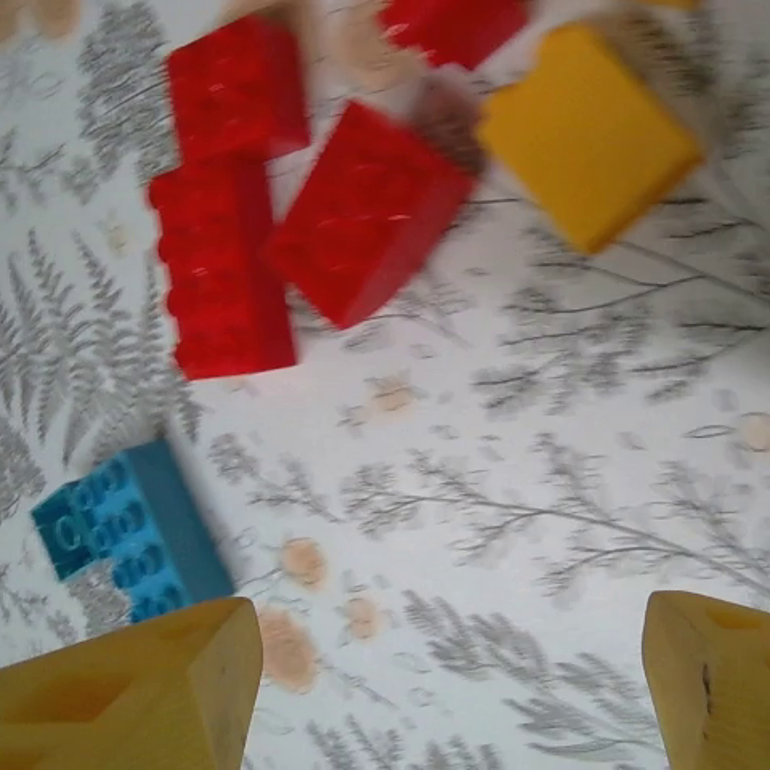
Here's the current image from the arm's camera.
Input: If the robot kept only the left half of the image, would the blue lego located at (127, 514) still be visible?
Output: Yes
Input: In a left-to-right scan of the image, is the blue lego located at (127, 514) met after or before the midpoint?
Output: Before
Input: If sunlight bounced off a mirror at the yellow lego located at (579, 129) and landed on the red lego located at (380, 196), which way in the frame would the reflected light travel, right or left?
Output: Left
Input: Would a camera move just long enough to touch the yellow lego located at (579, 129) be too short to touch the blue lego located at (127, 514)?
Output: Yes
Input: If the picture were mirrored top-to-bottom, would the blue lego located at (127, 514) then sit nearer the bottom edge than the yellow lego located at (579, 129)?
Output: No
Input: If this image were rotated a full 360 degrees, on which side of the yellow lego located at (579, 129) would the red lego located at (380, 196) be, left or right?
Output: Left
